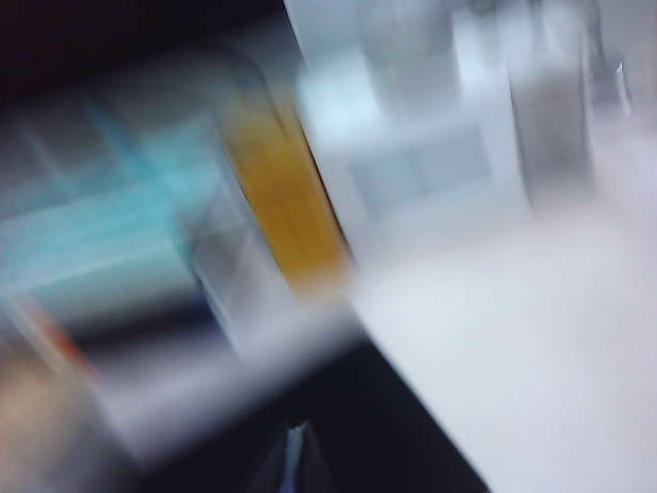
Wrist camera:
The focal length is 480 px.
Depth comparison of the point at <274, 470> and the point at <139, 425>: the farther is the point at <139, 425>.
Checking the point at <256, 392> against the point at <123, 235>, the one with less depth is the point at <256, 392>.
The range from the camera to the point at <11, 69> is 42 centimeters.
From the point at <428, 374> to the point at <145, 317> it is 26 centimeters.
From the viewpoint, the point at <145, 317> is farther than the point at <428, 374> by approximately 11 centimeters.
